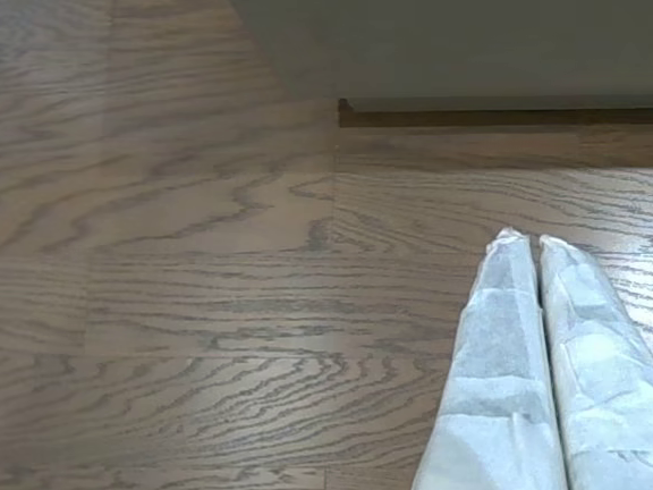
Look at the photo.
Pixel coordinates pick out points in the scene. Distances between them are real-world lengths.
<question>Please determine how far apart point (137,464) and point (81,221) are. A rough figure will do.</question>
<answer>around 31 cm</answer>
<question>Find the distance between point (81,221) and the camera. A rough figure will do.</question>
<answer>around 100 cm</answer>
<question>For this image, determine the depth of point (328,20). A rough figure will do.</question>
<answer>around 70 cm</answer>
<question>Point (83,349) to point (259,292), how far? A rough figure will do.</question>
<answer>around 22 cm</answer>
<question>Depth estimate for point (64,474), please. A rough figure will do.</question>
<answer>around 93 cm</answer>
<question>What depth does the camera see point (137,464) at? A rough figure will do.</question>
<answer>around 92 cm</answer>
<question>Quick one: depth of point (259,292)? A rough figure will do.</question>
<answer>around 94 cm</answer>
